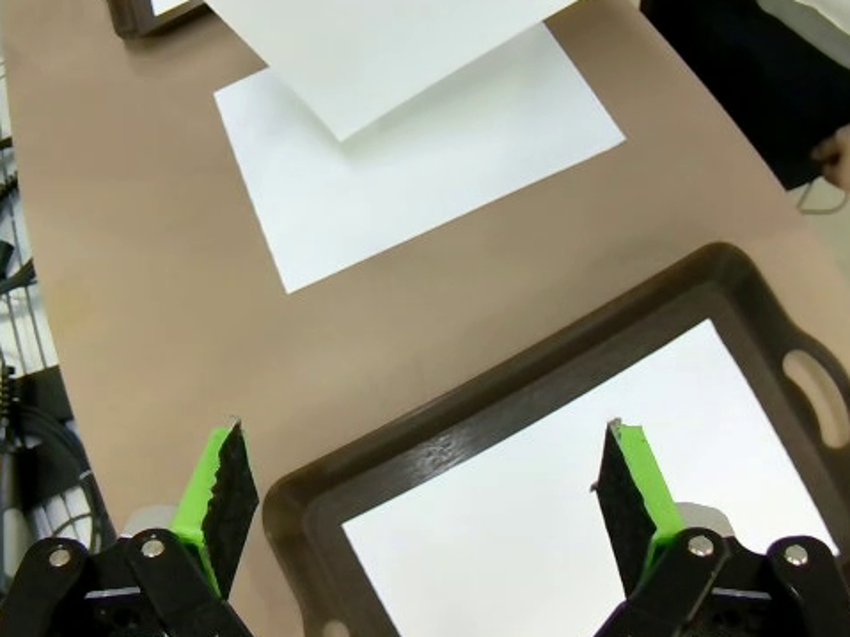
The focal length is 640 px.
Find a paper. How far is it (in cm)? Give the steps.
Position in the image: (517, 116)
Endpoints: (250, 193), (562, 52)
Apparent span = √((562 - 250)² + (193 - 52)²) = 342 px
Actual span ≈ 29.3 cm
Distance from the camera = focal length × actual span / apparent span = 640 × 29.3 / 342 = 54.8 cm
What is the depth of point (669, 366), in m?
0.427
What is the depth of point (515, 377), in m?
0.421
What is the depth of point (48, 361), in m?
0.625
